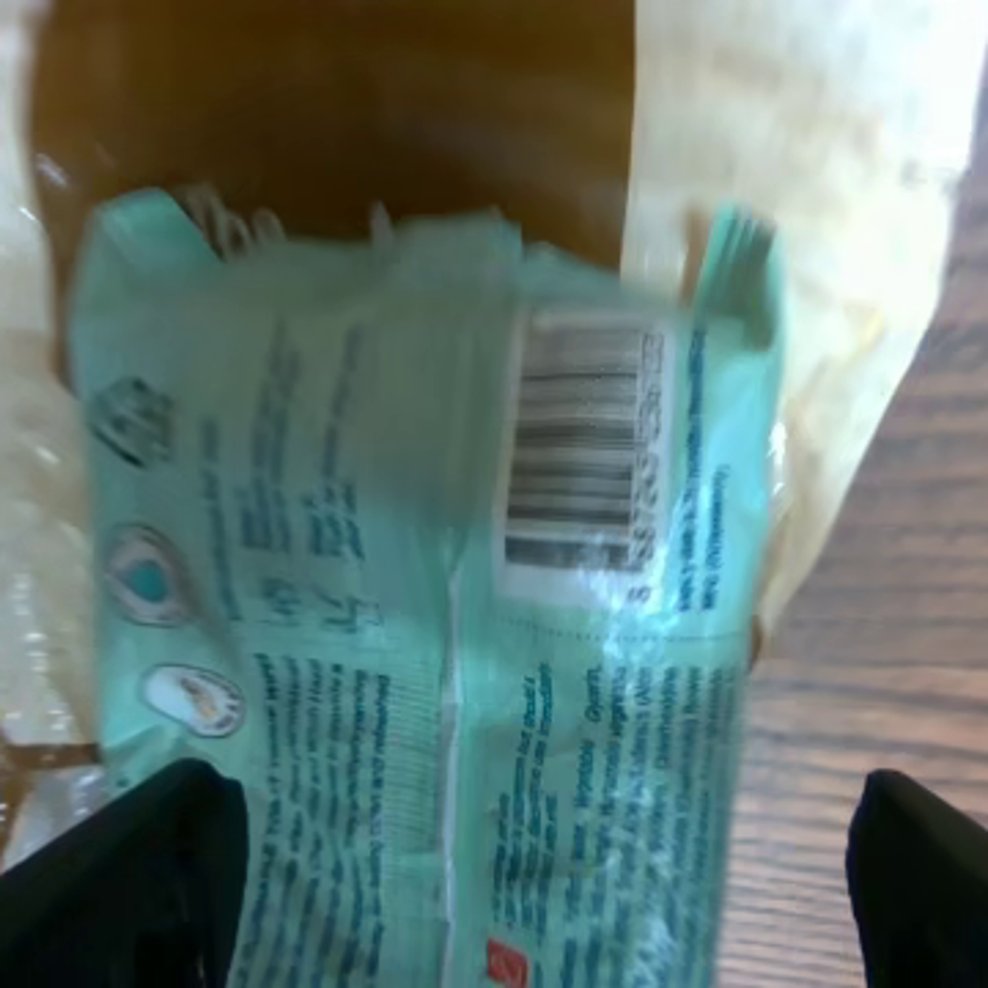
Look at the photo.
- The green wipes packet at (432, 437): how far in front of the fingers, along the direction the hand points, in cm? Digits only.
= 1.6
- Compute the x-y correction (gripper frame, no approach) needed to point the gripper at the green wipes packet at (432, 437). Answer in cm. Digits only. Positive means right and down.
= [-1.0, -3.7]
